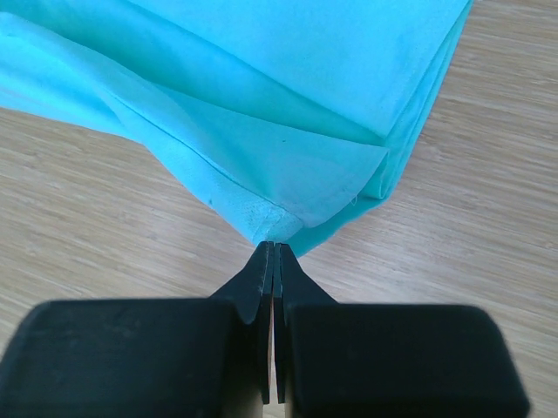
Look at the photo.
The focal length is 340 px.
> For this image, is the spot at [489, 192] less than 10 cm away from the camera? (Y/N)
N
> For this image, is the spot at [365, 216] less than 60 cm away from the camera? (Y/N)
Y
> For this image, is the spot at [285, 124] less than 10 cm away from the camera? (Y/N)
N
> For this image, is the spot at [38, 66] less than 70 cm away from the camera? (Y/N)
Y
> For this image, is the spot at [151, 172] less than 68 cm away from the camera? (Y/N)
Y
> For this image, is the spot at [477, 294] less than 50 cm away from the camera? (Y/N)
Y
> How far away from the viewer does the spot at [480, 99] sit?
roughly 24.2 cm
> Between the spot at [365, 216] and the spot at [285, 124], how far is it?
roughly 9.5 cm
